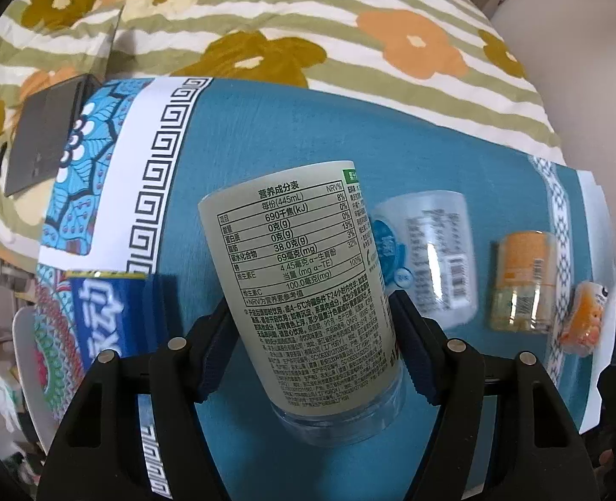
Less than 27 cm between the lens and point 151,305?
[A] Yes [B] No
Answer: [A]
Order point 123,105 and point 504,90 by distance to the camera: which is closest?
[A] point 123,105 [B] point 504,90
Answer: [A]
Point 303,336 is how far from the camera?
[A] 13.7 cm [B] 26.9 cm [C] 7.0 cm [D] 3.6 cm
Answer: [C]
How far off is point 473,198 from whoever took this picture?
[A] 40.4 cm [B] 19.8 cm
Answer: [B]
